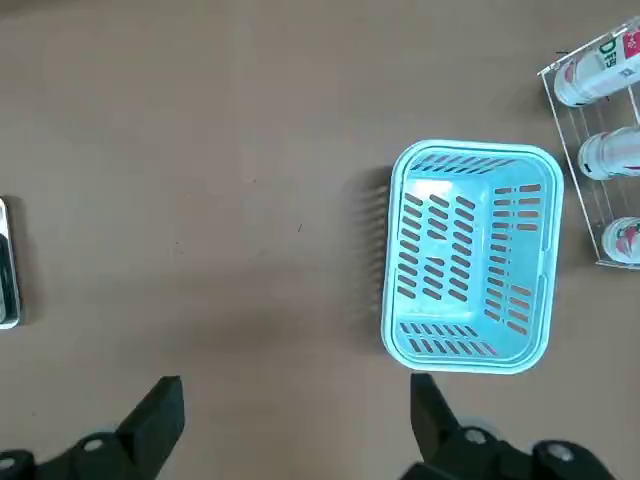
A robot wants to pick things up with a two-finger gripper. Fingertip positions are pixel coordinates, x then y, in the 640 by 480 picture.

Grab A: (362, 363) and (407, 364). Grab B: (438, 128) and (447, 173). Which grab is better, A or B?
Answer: B

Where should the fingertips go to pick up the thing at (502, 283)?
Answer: [[368, 246], [408, 253]]

